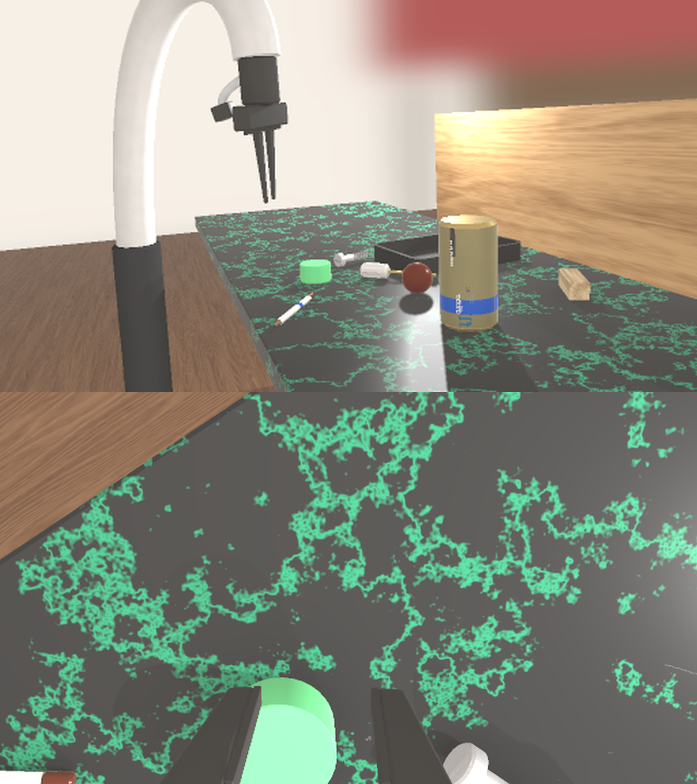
What's the depth to the cylinder at (291,736), in centimeters?
24.7 centimeters
Q: distance between the cylinder at (291,736) and the surface at (84,591), in centimeters?
10.3 centimeters
Estimate depth: the surface at (124,636). (in centimeters)
25.8 centimeters
From the camera, how far is the surface at (361,660), in centimeters?
26.8 centimeters
please estimate depth for the surface at (202,520)
(in centimeters)
24.7 centimeters
Estimate depth: the surface at (84,591). (in centimeters)
25.2 centimeters
